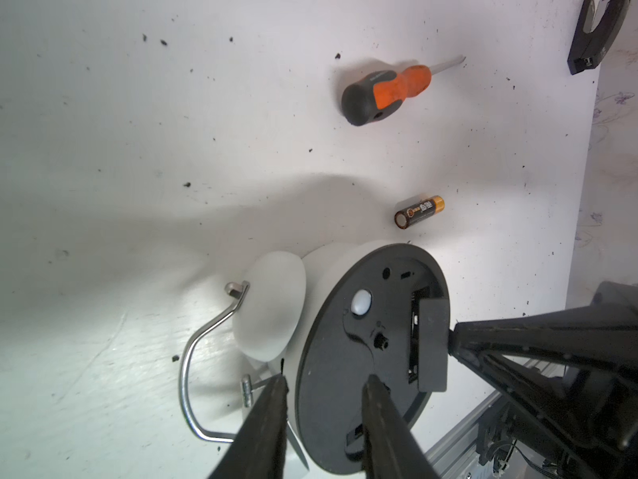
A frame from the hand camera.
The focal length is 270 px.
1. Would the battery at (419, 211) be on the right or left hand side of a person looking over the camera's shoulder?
right
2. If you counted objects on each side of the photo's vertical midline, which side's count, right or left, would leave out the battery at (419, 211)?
left
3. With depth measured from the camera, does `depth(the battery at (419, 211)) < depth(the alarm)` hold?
no
